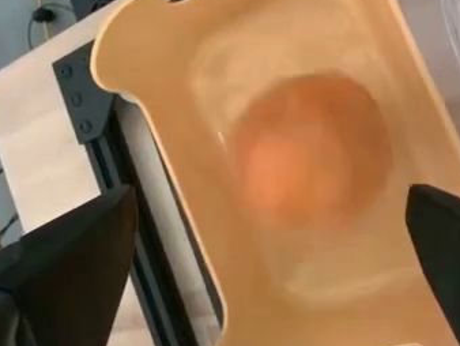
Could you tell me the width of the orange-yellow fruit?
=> 9.3 cm
